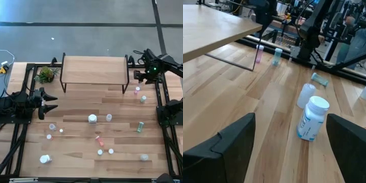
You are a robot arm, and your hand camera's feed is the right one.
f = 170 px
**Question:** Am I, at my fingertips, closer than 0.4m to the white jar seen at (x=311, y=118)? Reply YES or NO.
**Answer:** YES

